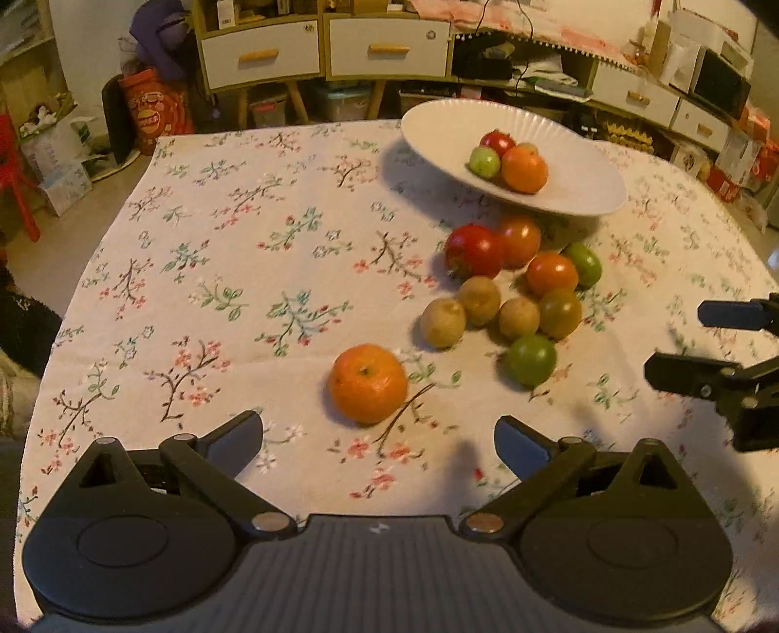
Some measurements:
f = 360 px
<question>What's nearer the camera in this picture, the green tomato at 530,359 or the red tomato at 473,250?</question>
<answer>the green tomato</answer>
<question>What's nearer the camera in this picture, the lone mandarin at 368,381 or the floral tablecloth at 233,272?</question>
<answer>the lone mandarin</answer>
<question>The lone mandarin at 368,381 width?</question>
<answer>3.6 centimeters</answer>
